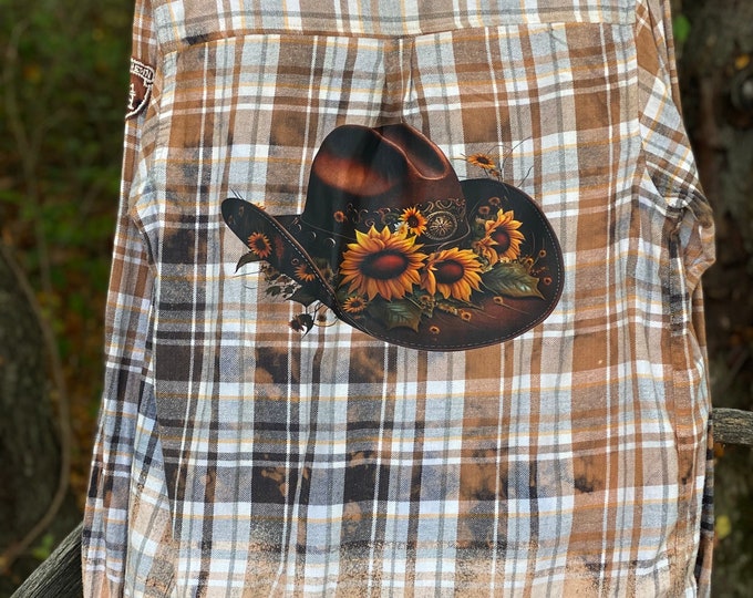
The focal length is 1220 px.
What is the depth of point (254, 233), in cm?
93.8
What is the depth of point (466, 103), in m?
0.939
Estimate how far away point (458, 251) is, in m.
0.948
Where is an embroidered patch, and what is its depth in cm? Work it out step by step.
Position in the image: (138, 88)
Opposite edges: (132, 117), (142, 62)
Span in the image = sqrt((142 - 132)^2 + (117 - 62)^2) = 56 px
Actual span ≈ 4.5 cm
Distance = focal length * actual span / span in the image = 1220 * 4.5 / 56 = 98.0 cm
